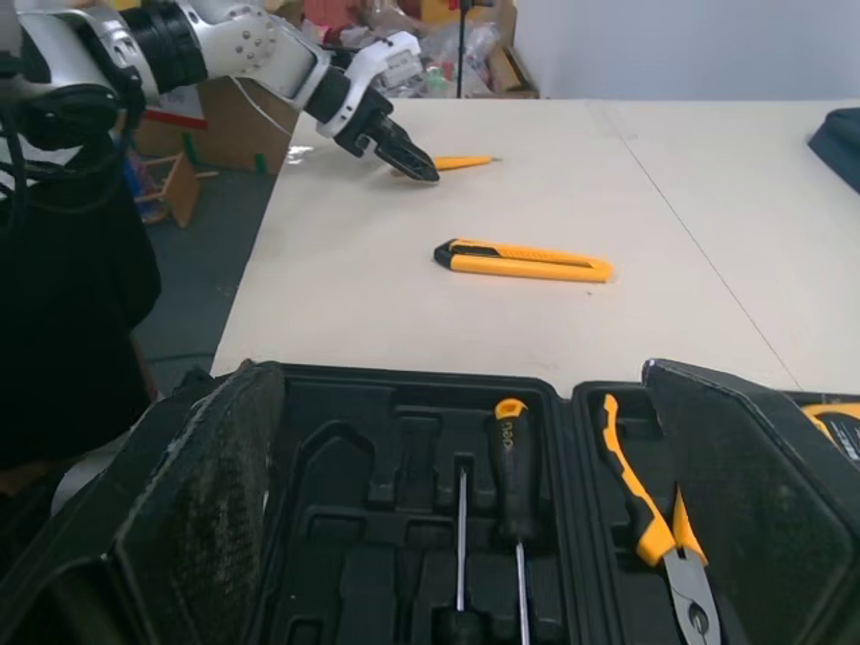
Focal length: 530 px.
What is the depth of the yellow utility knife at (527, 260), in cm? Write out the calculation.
True size: about 14.4 cm
Edges: (434, 252), (612, 269)
Apparent size = sqrt((612 - 434)^2 + (269 - 252)^2) = 179 px
Distance from the camera = focal length * true size / apparent size = 530 * 14.4 / 179 = 42.6 cm
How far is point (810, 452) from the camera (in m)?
0.062
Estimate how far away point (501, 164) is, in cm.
55.8
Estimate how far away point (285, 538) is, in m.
0.251
